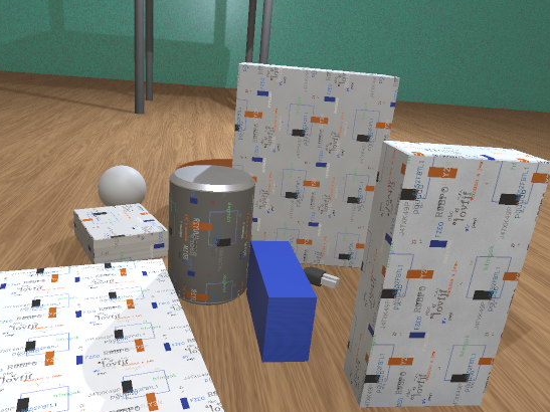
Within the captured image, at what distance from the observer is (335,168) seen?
46.9 cm

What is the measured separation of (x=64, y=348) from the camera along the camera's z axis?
0.297 m

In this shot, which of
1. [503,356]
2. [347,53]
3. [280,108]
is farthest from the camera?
[347,53]

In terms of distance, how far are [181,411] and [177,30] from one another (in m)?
2.617

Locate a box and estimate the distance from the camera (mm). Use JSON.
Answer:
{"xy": [120, 234], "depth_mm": 454}

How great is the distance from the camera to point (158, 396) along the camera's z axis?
0.264m

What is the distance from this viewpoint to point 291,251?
0.395m

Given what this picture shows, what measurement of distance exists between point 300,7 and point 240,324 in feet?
8.505

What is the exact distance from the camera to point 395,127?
66.44 inches

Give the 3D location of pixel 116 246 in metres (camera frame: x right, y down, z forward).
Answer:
(-0.157, 0.040, 0.451)

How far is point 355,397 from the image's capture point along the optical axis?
307mm

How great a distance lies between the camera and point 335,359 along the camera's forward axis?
1.137 feet

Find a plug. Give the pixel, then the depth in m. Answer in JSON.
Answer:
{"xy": [321, 277], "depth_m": 0.451}

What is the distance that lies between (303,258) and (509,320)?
0.204 metres

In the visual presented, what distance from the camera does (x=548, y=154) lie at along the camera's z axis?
140.0 centimetres

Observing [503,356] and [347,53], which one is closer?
[503,356]

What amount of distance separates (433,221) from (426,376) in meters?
0.108

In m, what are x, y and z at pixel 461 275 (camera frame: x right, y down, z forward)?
(0.111, 0.042, 0.277)
